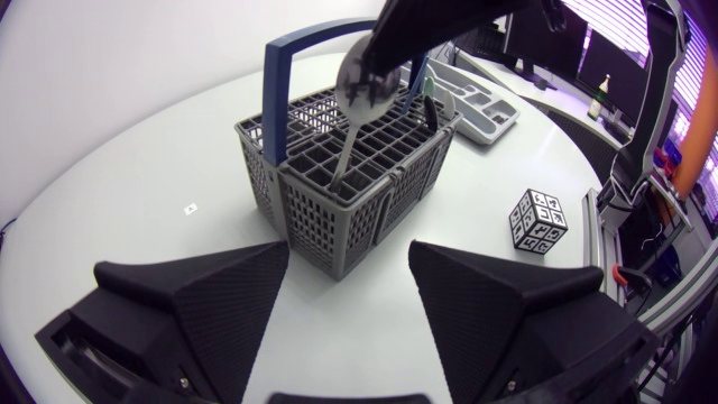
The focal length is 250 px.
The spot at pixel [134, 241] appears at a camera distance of 24 centimeters.
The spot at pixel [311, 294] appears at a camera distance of 23 centimeters.
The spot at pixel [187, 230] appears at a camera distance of 27 centimeters.
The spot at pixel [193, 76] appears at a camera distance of 52 centimeters.
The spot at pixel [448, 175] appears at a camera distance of 38 centimeters.
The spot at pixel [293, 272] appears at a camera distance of 25 centimeters.
